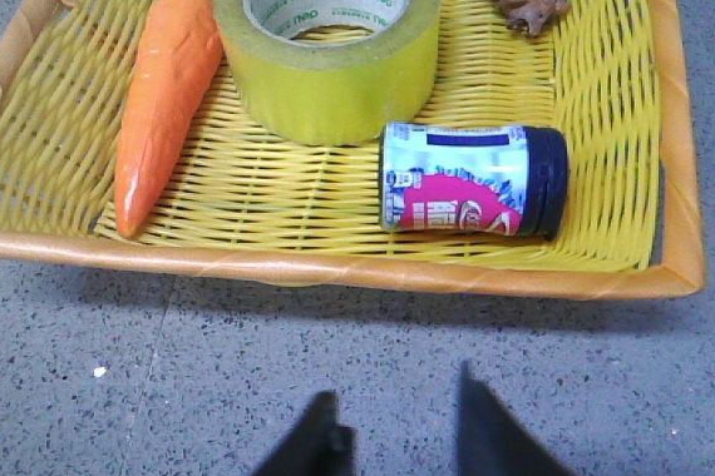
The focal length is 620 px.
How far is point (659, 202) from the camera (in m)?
0.245
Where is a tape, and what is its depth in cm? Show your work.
Position in the image: (329, 55)
Opposite edges: (227, 62), (437, 62)
Size in pixels = 437 - 227 = 210 px
True size ≈ 10.3 cm
Depth = focal length * true size / size in pixels = 620 * 10.3 / 210 = 30.4 cm
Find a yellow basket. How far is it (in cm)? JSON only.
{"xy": [369, 273], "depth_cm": 21.5}
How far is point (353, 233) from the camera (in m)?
0.296
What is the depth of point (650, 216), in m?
0.243
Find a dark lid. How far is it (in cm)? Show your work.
Position in the image: (546, 182)
Opposite edges: (542, 235), (547, 128)
Size in pixels = sqrt((547 - 542)^2 + (235 - 128)^2) = 107 px
True size ≈ 4.5 cm
Depth = focal length * true size / size in pixels = 620 * 4.5 / 107 = 26.1 cm
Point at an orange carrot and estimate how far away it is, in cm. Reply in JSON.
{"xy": [161, 98], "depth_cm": 29.7}
